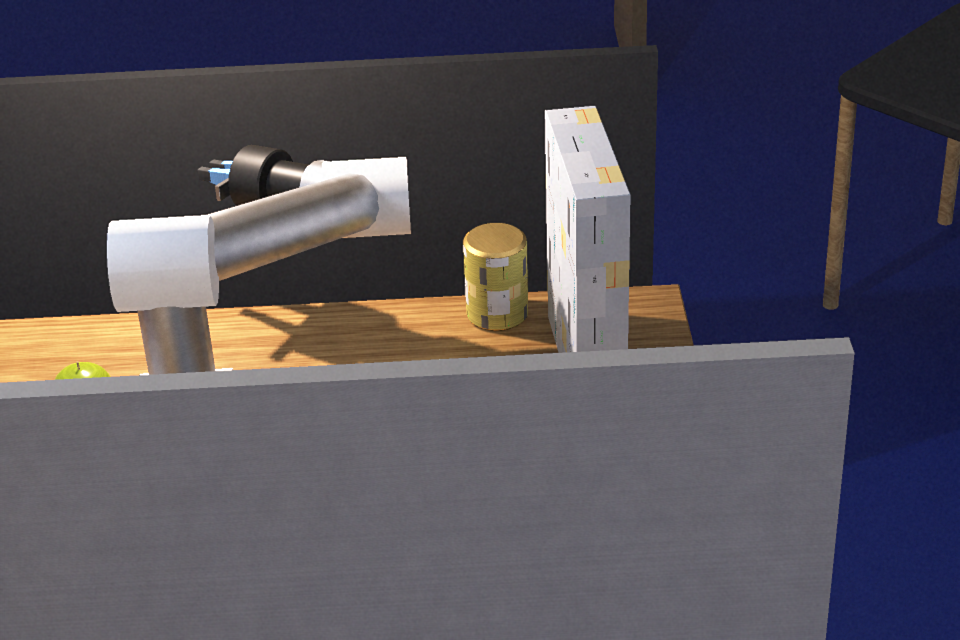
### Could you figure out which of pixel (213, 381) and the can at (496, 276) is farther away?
the can at (496, 276)

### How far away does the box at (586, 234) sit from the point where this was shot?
1.96 m

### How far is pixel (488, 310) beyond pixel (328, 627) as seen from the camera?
0.70 m

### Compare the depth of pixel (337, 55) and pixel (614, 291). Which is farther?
pixel (337, 55)

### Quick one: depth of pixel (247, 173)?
2.14 m

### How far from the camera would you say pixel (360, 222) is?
2.04 m

